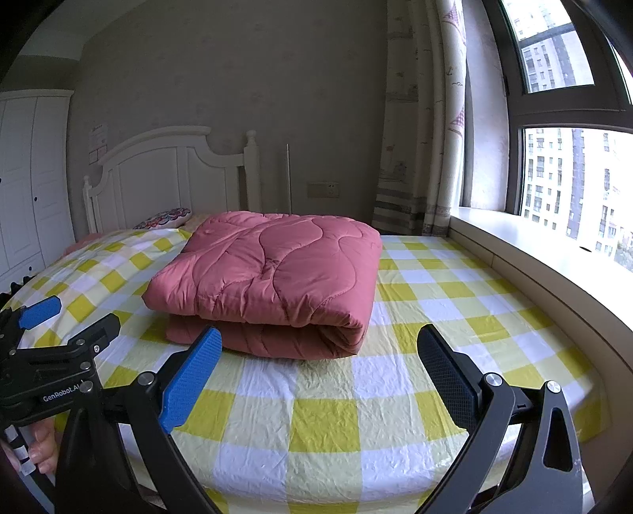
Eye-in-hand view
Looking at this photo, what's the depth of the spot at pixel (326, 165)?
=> Around 130 centimeters.
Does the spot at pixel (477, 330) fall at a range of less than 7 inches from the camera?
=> no
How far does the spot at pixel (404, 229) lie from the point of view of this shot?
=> Roughly 102 centimeters.
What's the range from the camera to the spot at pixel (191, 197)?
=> Roughly 134 centimeters from the viewpoint.
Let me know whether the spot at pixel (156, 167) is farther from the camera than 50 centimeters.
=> yes
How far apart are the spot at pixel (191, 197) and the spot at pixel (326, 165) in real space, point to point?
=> Best guess: 85 centimeters.
